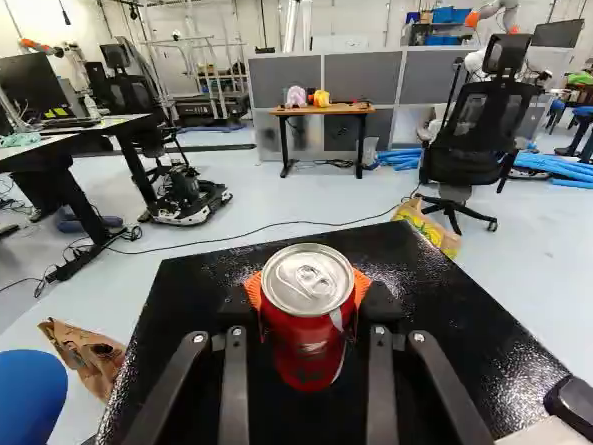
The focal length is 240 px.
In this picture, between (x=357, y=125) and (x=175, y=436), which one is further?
(x=357, y=125)

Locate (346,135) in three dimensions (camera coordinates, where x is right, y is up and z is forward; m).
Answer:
(0.592, 1.026, 2.859)

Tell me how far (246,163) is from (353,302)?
3.331 m

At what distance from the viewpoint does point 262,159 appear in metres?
3.319

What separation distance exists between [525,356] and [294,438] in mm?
255

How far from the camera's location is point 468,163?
152.6 cm

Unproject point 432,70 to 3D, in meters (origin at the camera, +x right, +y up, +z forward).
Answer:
(1.429, 1.597, 2.506)

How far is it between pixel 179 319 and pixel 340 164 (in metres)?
2.923

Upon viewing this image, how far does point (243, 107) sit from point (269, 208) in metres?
3.923

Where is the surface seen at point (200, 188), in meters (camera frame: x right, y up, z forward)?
(-0.891, 0.312, 2.278)

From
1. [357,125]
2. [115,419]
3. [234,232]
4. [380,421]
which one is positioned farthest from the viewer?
[357,125]

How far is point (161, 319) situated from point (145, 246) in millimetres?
1783

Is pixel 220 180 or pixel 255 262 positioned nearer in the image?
pixel 255 262

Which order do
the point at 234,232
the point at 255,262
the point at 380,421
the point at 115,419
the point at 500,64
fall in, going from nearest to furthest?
the point at 380,421
the point at 115,419
the point at 255,262
the point at 500,64
the point at 234,232

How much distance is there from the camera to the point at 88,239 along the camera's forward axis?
6.464 ft

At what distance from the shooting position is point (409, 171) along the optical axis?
276.5cm

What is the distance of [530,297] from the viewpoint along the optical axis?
1203 millimetres

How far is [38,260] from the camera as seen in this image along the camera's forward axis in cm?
177.7

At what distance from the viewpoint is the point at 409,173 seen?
271.6cm

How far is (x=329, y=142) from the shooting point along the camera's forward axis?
115.81 inches

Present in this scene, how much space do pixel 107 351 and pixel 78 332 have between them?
245 mm

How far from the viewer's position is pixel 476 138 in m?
1.416

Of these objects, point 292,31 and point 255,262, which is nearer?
point 255,262
